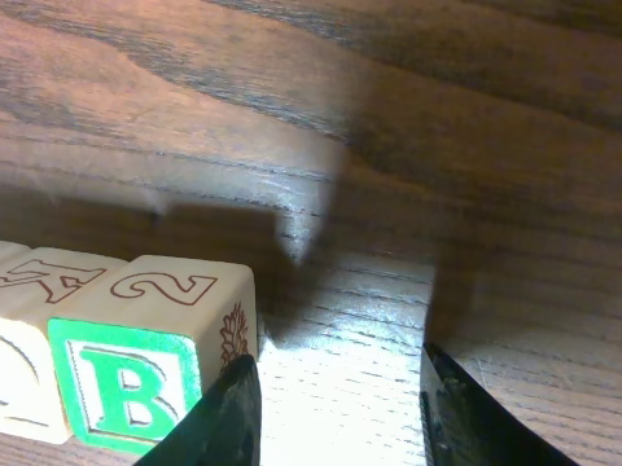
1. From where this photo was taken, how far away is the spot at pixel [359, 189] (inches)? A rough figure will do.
3 inches
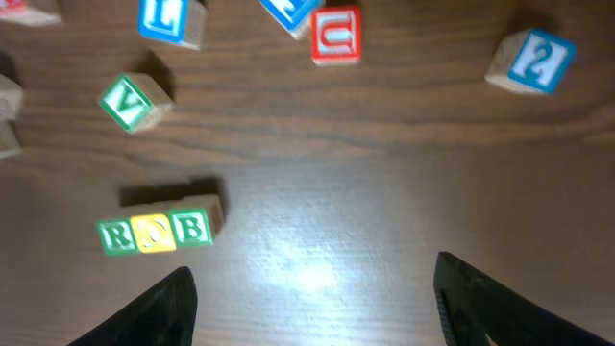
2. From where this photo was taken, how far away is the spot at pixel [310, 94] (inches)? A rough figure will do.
9 inches
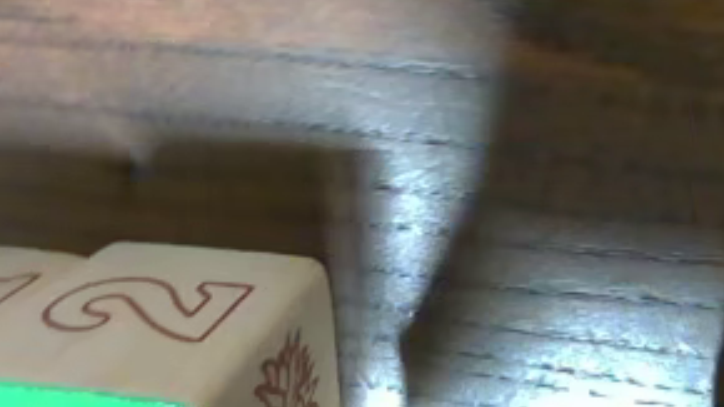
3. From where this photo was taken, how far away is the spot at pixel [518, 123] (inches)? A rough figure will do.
3 inches
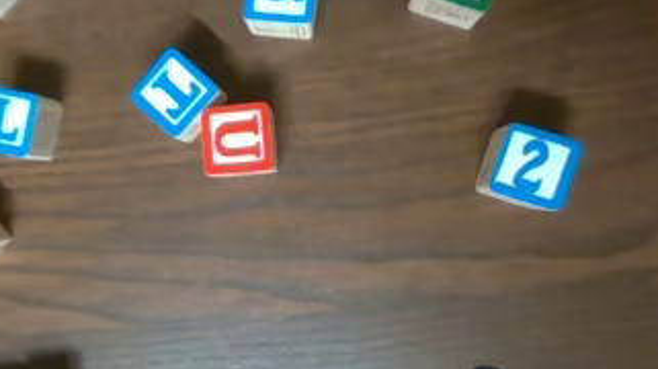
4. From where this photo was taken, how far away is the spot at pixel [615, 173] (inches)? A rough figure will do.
13 inches
